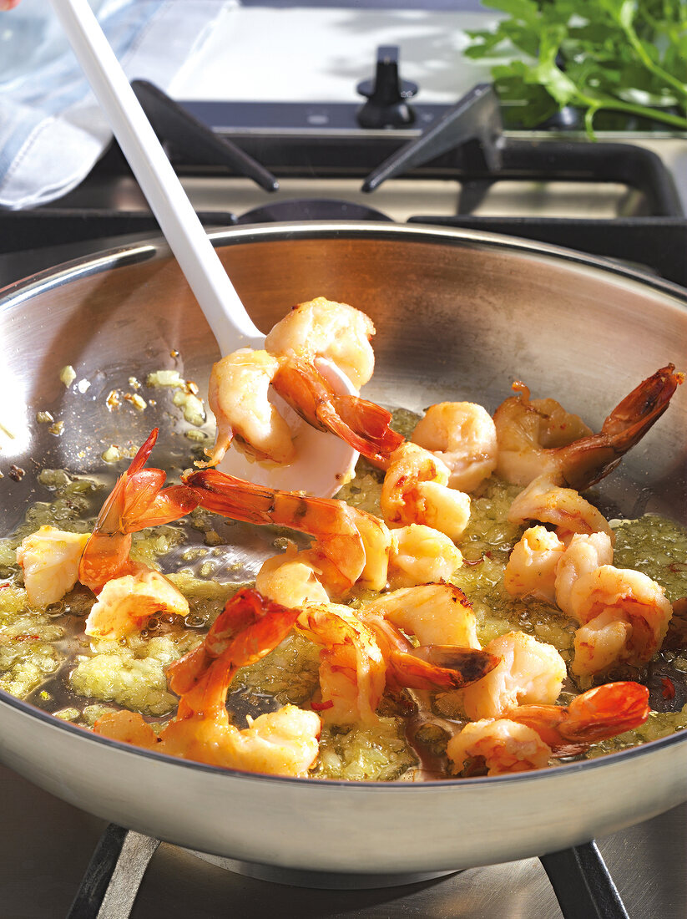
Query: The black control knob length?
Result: Roughly 2.0 inches
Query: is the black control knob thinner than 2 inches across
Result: Yes
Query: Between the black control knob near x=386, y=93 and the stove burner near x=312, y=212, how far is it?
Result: Roughly 6.3 inches
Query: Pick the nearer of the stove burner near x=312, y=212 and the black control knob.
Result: The stove burner
